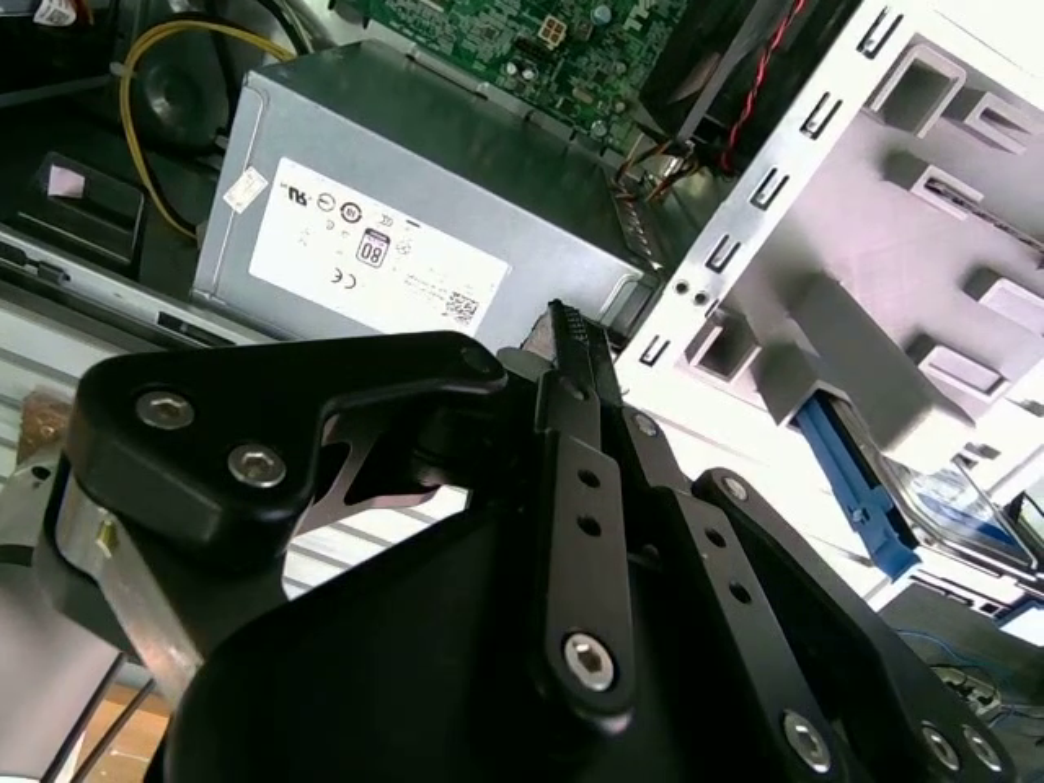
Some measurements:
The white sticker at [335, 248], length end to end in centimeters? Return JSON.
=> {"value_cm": 7.7}
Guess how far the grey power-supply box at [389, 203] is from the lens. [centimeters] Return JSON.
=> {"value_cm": 20.2}
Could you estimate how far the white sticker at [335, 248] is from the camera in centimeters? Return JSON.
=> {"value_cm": 21.0}
